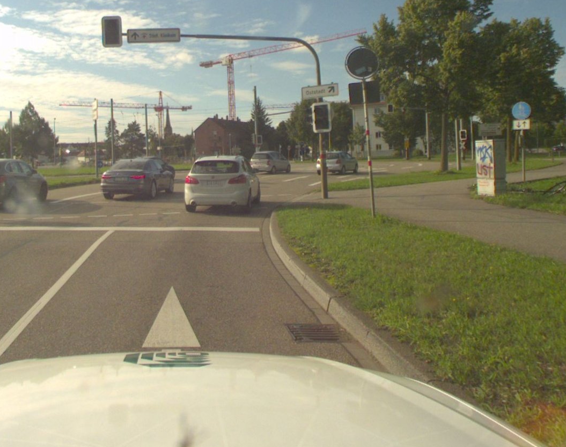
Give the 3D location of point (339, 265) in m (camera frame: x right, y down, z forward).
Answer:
(0.60, 0.48, 6.78)

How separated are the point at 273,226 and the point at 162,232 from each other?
224 cm

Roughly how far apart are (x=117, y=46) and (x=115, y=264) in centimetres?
1075

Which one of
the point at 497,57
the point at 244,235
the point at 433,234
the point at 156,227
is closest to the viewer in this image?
the point at 433,234

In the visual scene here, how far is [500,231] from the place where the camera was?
379 inches

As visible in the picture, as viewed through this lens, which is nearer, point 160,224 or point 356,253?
point 356,253

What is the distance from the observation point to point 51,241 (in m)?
8.93

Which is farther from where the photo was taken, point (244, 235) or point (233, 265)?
point (244, 235)

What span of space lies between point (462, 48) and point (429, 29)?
10.7ft

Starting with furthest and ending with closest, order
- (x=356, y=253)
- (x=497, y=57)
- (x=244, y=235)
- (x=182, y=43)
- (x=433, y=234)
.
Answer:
(x=497, y=57) → (x=182, y=43) → (x=244, y=235) → (x=433, y=234) → (x=356, y=253)

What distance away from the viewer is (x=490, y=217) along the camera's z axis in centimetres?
1146

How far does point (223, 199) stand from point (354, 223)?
4109mm

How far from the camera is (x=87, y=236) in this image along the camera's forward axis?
9676 millimetres

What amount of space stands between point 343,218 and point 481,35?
66.5 feet

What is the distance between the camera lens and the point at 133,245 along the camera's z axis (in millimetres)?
8851

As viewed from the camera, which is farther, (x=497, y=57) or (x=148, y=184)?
(x=497, y=57)

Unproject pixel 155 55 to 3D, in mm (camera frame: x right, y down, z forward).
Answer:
(-4205, -5439, 16270)

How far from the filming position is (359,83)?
36.9ft

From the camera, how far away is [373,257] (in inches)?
283

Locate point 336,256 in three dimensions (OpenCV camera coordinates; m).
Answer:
(0.61, 0.40, 7.25)

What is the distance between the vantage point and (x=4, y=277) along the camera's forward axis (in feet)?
20.5

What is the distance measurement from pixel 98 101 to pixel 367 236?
24677 millimetres

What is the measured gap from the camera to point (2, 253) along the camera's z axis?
787 centimetres
